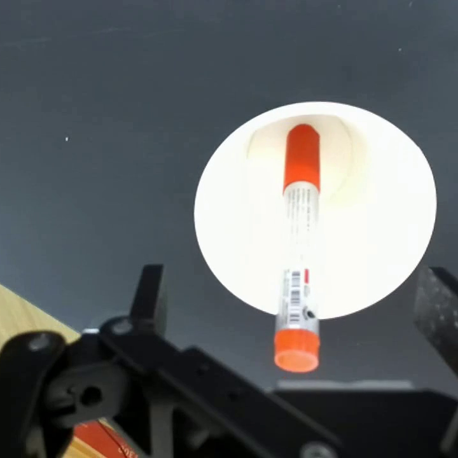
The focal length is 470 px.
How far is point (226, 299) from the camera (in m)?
0.324
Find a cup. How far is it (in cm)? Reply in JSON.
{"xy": [369, 242], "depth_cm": 20.8}
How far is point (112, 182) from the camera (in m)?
0.303
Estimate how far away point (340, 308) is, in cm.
19.2
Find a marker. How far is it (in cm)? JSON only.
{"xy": [296, 299], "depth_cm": 18.2}
